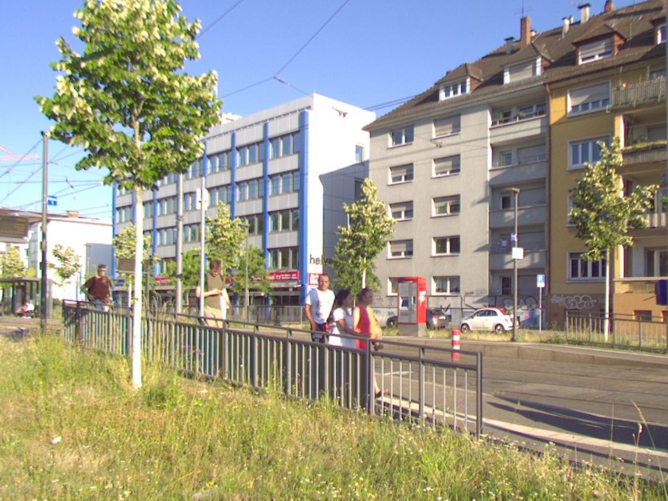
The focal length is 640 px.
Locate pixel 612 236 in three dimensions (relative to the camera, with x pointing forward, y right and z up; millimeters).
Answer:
(18443, 8314, 417)

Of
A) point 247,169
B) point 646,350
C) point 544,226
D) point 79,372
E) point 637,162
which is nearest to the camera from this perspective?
point 79,372

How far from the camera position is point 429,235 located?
149 ft

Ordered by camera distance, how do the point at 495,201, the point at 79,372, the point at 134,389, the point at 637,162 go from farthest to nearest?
1. the point at 495,201
2. the point at 637,162
3. the point at 79,372
4. the point at 134,389

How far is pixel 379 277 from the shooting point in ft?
159

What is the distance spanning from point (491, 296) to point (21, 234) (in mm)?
30562

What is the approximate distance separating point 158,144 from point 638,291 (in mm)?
29966

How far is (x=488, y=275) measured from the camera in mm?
41695

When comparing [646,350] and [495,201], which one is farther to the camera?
[495,201]

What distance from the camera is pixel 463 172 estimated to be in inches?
1713

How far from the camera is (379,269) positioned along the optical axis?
4852cm

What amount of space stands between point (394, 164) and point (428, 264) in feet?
27.0

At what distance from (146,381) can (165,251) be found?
65.9 metres

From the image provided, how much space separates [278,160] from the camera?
2306 inches

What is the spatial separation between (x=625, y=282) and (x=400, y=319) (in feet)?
55.8

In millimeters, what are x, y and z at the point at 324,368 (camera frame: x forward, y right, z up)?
(7452, -106, -1362)

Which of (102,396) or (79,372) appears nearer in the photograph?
(102,396)

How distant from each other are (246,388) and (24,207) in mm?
23581

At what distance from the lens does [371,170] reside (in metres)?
49.8

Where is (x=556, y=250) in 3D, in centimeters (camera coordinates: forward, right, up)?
(3824, 1372, 0)

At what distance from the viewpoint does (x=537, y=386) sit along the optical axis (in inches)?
417

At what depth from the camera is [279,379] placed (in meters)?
7.49

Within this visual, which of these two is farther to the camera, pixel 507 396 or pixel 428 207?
pixel 428 207
